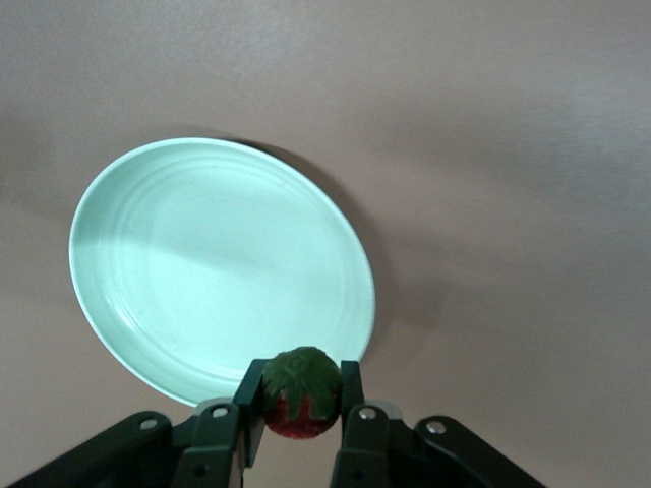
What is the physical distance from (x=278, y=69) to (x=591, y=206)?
194mm

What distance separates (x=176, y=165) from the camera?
23.6 cm

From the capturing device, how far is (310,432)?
13.1cm

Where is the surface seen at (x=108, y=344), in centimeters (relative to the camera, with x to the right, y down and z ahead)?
(-15.5, 6.7, 27.5)

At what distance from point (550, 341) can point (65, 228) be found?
13.47 inches

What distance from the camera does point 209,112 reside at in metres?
0.23

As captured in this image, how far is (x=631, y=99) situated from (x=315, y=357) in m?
0.21

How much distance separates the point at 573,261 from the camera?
0.24m

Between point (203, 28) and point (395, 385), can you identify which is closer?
point (203, 28)

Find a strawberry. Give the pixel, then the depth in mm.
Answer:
(301, 390), 129 mm

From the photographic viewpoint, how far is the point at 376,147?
226 millimetres

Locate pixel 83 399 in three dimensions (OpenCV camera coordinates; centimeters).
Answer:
(-21.4, 13.2, 34.2)

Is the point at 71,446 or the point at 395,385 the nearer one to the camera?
the point at 395,385

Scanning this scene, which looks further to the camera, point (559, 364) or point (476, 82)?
point (559, 364)

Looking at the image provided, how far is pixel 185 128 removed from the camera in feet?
0.77

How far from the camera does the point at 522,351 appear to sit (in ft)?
0.88

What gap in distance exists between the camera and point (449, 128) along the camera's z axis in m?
0.22

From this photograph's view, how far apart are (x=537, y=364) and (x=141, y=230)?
0.28m
